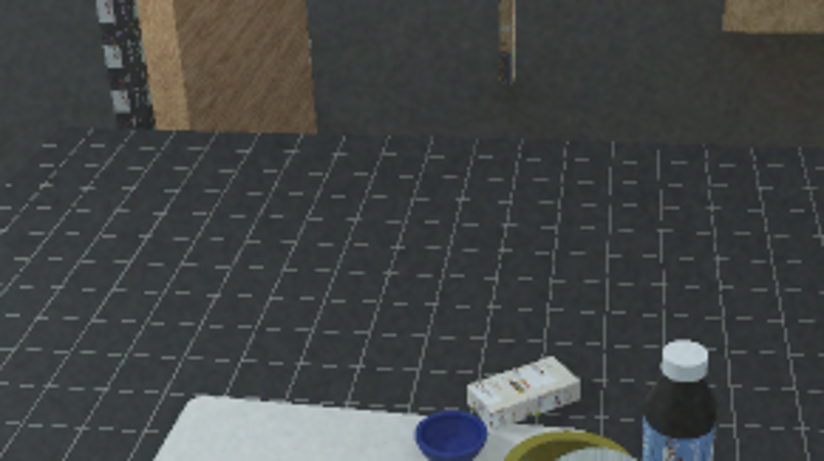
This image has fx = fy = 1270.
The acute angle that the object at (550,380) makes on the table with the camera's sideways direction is 27°.
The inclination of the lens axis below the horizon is 29°.
